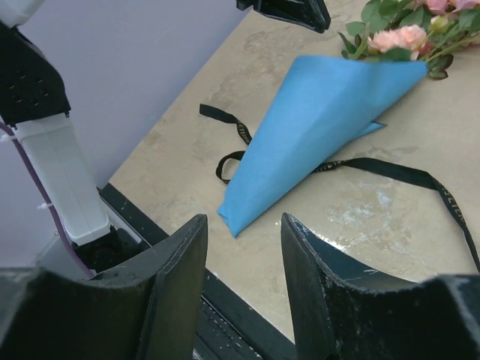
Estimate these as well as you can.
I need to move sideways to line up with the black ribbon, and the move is 24.8 centimeters to the right.
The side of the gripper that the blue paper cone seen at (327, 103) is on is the right.
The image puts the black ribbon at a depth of 42.9 centimeters.
